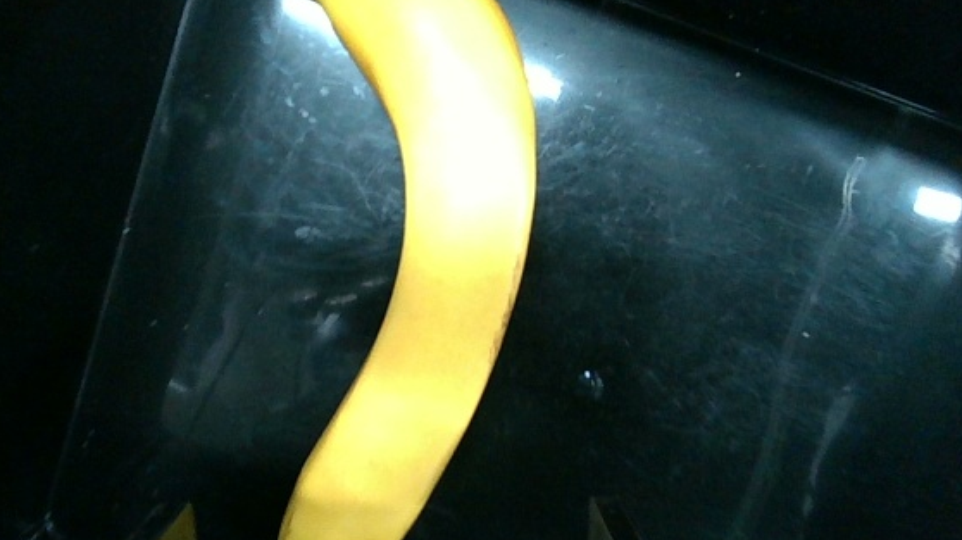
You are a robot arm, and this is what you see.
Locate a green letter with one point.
not in view

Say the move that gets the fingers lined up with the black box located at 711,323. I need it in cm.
9.4 cm to the right, 4.0 cm up

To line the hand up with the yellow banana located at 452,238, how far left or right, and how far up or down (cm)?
1.4 cm to the right, 6.8 cm up

